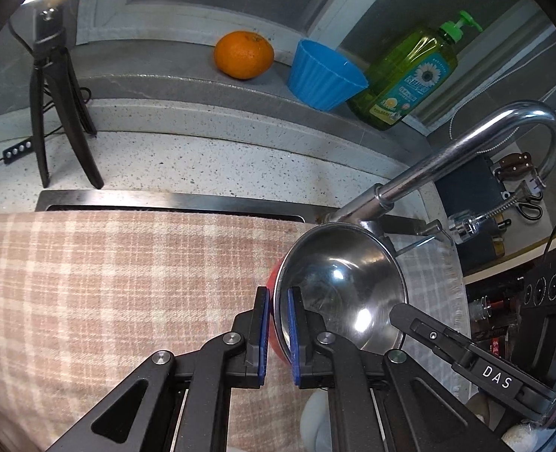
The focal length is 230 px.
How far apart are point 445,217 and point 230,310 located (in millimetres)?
527

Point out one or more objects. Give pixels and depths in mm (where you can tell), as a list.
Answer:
- faucet (452,154): 159 mm
- speckled counter (208,161): 284 mm
- green soap bottle (411,79): 244 mm
- blue cup (324,77): 234 mm
- checked cloth (115,285): 156 mm
- black tripod (59,109)

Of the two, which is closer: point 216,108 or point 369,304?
point 369,304

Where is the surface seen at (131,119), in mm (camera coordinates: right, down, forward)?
(-189, -139, 231)

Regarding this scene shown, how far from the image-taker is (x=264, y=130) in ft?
1.00

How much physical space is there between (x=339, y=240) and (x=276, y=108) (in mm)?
212

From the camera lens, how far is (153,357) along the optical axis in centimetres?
6.3

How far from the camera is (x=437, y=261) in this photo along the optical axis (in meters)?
0.39

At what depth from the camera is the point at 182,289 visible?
0.597 feet

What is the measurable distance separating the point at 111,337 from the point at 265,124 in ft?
0.99

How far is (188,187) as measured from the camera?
25.8 centimetres

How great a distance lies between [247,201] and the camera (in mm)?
282

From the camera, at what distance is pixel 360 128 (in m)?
0.33

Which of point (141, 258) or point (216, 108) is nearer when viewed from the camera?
point (141, 258)

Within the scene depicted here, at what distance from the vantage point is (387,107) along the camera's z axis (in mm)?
302

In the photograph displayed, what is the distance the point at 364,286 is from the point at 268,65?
0.884 feet

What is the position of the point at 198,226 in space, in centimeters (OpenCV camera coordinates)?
(-7.5, 0.0, 20.9)

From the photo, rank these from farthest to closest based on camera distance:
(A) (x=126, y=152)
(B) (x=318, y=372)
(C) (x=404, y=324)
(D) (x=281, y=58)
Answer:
(D) (x=281, y=58) → (A) (x=126, y=152) → (C) (x=404, y=324) → (B) (x=318, y=372)
